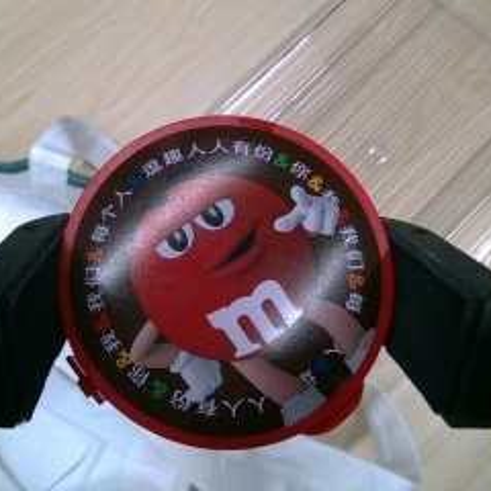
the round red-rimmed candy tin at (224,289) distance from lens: 3 in
